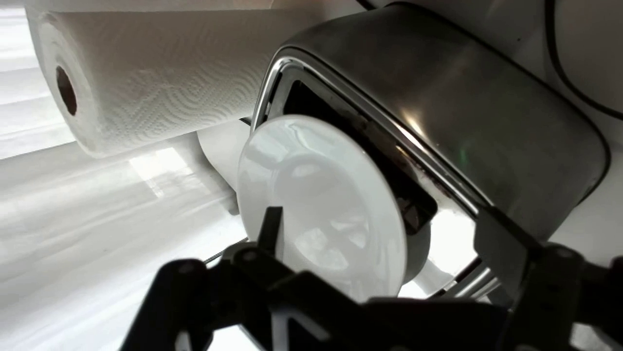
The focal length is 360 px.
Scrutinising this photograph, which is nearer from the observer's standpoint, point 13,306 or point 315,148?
point 315,148

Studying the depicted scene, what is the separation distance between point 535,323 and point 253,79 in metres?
0.35

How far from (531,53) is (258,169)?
0.25 metres

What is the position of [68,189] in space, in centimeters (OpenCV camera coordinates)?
(-44.5, 2.3, 65.1)

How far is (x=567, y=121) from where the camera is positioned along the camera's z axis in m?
0.27

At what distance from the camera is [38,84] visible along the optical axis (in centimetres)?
58.2

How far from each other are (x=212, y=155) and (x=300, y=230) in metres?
0.52

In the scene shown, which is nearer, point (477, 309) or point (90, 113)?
point (477, 309)

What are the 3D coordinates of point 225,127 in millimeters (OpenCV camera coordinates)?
(-169, -95, 687)

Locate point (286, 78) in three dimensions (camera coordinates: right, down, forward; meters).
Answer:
(-0.020, -0.074, 0.269)

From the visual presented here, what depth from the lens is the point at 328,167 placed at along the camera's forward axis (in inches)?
9.90

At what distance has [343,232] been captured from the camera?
0.27 metres

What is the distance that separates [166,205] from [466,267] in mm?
623

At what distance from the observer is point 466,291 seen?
226 mm

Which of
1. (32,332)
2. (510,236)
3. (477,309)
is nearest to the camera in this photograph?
(477,309)

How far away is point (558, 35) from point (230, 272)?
31.6cm

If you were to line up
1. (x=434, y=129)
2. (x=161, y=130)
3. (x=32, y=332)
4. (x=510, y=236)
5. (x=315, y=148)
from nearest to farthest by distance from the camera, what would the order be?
(x=510, y=236)
(x=434, y=129)
(x=315, y=148)
(x=161, y=130)
(x=32, y=332)

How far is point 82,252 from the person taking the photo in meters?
0.60

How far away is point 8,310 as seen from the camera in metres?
0.53

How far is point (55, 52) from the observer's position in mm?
302

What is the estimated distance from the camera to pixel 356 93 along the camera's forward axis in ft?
0.75

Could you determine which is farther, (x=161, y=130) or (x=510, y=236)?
(x=161, y=130)

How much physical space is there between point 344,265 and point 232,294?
175mm
